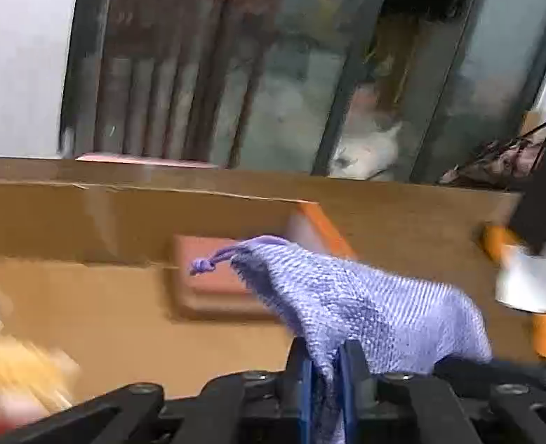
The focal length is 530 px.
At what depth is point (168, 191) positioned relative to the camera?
0.42m

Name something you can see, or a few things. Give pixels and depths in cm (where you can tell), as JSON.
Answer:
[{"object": "pink block", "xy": [219, 272]}, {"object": "pouch", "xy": [373, 308], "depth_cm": 15.6}, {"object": "box", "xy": [107, 247], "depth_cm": 42.0}]

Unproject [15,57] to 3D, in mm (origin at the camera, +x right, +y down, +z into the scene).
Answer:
(-894, -555, 1580)

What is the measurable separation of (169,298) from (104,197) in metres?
0.09

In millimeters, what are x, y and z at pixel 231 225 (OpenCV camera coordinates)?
(-35, 3, 447)

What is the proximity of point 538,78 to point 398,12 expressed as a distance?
2.713 feet

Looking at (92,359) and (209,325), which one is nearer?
(92,359)

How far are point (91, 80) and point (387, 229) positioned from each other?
1597 millimetres

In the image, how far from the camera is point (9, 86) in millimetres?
1627

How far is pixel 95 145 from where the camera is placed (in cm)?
116.5

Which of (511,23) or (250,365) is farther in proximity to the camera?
(511,23)

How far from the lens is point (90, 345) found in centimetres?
34.1

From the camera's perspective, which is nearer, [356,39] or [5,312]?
[5,312]

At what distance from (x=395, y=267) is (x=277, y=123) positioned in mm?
1794

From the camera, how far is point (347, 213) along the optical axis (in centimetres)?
61.1

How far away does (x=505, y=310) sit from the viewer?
50.3cm

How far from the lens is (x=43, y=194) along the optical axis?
1.256 ft

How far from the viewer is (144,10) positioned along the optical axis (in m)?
1.52
